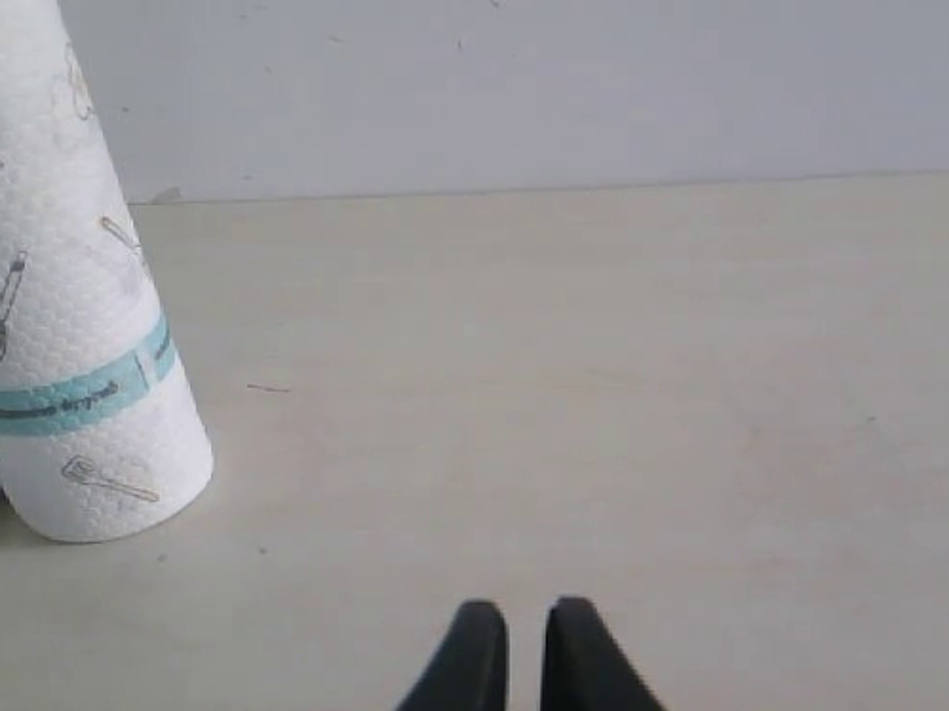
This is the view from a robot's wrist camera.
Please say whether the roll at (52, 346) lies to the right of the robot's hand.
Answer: no
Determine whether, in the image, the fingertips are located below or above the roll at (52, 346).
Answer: In the image, the fingertips are below the roll at (52, 346).
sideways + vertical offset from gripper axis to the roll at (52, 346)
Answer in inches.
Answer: Go 6.5 in left and 0.8 in down.
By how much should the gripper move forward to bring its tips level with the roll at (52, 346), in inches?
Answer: Something like 8.7 in.
